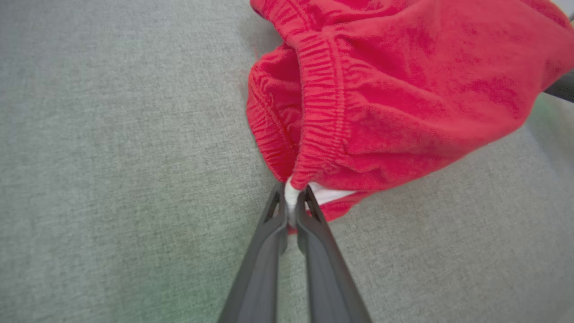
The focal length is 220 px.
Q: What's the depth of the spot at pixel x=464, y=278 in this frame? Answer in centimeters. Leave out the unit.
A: 11.7
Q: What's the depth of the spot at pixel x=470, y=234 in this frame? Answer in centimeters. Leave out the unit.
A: 12.8
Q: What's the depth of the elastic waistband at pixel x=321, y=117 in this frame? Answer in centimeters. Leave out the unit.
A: 8.5
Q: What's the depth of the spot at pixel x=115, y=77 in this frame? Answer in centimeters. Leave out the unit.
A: 12.0
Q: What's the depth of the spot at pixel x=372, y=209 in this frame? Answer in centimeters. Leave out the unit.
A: 11.8
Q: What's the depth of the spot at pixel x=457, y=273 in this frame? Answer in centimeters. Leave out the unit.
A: 11.7
